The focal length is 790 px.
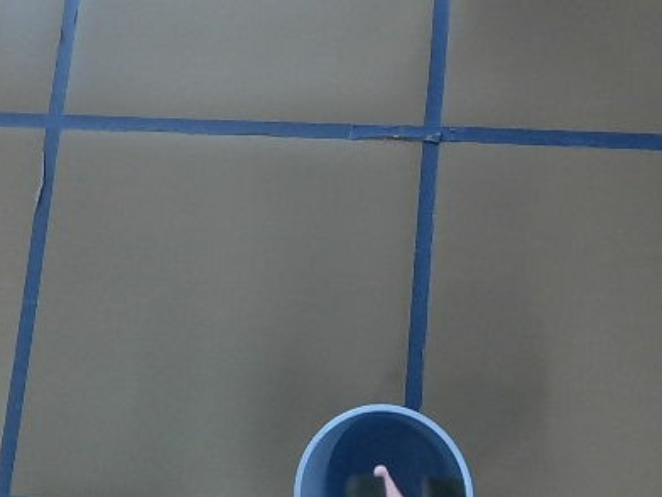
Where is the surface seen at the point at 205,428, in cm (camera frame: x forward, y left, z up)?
(46.6, 7.4, -10.6)

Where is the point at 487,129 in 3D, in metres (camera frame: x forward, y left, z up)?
(0.473, -0.095, 0.072)

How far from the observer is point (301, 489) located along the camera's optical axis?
1.150 ft

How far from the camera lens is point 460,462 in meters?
0.348

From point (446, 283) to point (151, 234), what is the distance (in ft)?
0.605

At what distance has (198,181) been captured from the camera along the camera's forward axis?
49.2 centimetres

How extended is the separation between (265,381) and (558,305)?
17.6 centimetres

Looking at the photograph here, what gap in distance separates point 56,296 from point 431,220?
9.30 inches

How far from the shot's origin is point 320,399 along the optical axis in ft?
1.506

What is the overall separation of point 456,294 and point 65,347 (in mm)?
241

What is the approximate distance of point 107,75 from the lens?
1.682ft

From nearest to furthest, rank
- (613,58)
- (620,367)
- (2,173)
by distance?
(620,367) < (613,58) < (2,173)

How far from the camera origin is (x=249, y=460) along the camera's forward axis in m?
0.459

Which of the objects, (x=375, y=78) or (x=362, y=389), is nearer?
(x=362, y=389)

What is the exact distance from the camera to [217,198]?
48.9 cm

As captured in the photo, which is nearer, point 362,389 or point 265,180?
point 362,389

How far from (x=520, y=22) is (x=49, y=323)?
0.345 m

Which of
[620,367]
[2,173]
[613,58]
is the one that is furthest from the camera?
[2,173]

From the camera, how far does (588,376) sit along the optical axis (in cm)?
44.1

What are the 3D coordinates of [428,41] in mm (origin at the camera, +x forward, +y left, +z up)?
(488, -61, 129)

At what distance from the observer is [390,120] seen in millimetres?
482

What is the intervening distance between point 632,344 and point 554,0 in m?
0.213
